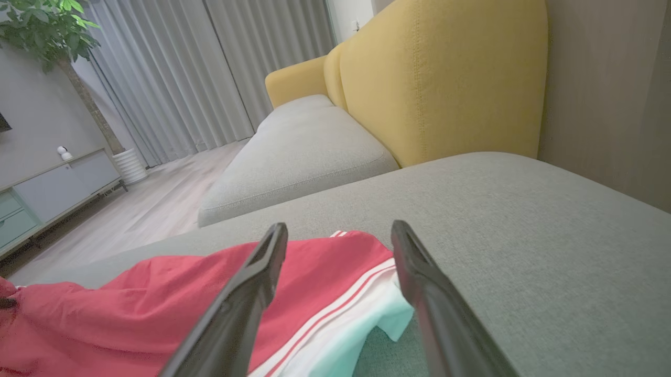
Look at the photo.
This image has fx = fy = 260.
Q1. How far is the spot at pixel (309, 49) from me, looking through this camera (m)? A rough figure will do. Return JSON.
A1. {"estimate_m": 3.30}

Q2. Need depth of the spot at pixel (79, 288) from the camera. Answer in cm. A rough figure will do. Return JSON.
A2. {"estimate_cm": 24}

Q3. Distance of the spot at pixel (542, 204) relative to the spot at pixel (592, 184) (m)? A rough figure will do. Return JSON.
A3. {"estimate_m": 0.08}

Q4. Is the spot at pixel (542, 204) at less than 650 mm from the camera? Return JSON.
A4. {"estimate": true}

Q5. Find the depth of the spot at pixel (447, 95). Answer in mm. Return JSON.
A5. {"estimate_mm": 523}

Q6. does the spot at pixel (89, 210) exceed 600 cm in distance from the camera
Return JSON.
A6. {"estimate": false}

